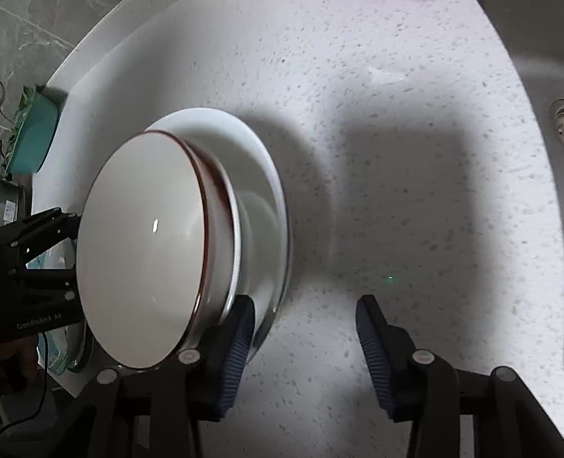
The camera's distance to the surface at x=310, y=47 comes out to 19 cm.
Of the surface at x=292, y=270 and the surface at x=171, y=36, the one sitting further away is the surface at x=171, y=36.
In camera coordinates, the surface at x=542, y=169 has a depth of 11 cm.
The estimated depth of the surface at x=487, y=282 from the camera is 12 cm.
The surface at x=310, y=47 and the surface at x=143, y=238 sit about 18 cm from each other.
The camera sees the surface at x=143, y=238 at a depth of 17 cm.
